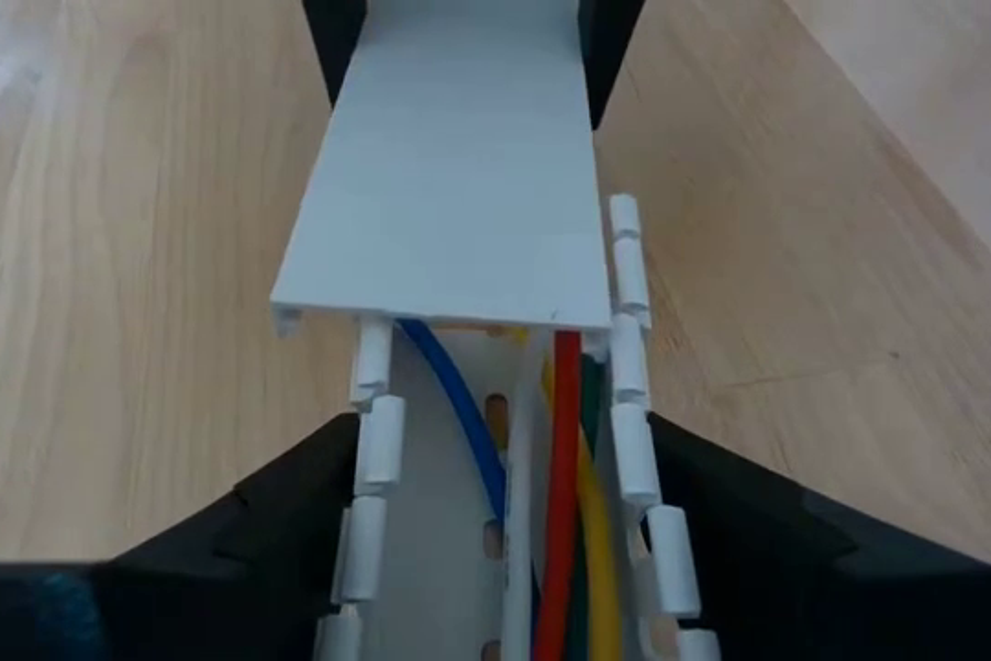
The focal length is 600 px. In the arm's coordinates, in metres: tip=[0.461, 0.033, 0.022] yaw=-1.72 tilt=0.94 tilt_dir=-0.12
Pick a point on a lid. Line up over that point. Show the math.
Lid: at (456, 184)
Spot straight below the gripper: (502, 471)
Error right in the picture ≈ -0.008 m
Error up in the picture ≈ 0.035 m
Picture right, in the arm's axes = (cos(yaw), sin(yaw)) = (cos(-1.72), sin(-1.72)) = (-0.149, -0.989)
Picture up, in the arm's axes = (-sin(yaw), cos(yaw)) = (0.989, -0.149)
Move = error right × picture right + error up × picture up = -0.008 × (-0.149, -0.989) + 0.035 × (0.989, -0.149) = (0.036, 0.003) m
Target = tip + move = (0.461, 0.033) + (0.036, 0.003) = (0.497, 0.036) m
Distance to move = √(0.036² + 0.003²) = 0.036 m
Already lined up (within 0.02 m)? 0.036 ≥ 0.02, so no
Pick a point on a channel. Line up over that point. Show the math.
Channel: at (375, 461)
Spot straight below the gripper: (502, 471)
Error right in the picture ≈ -0.020 m
Error up in the picture ≈ -0.013 m
Picture right, in the arm's axes = (cos(yaw), sin(yaw)) = (cos(-1.72), sin(-1.72)) = (-0.149, -0.989)
Picture up, in the arm's axes = (-sin(yaw), cos(yaw)) = (0.989, -0.149)
Move = error right × picture right + error up × picture up = -0.020 × (-0.149, -0.989) + (-0.013) × (0.989, -0.149) = (-0.010, 0.022) m
Target = tip + move = (0.461, 0.033) + (-0.010, 0.022) = (0.451, 0.055) m
Distance to move = √((-0.010)² + 0.022²) = 0.024 m
Already lined up (within 0.02 m)? 0.024 ≥ 0.02, so no
